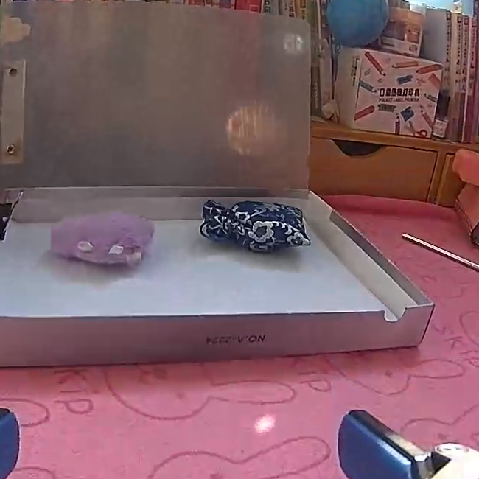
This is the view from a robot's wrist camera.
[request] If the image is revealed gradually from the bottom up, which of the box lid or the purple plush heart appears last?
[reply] The box lid.
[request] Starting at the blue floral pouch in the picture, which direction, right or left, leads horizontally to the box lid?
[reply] Left.
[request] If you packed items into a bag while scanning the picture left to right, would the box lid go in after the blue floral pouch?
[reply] No.
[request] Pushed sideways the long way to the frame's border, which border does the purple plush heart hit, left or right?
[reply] Right.
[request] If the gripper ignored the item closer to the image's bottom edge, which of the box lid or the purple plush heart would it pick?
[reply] The box lid.
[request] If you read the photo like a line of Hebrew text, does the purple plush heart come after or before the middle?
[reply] After.
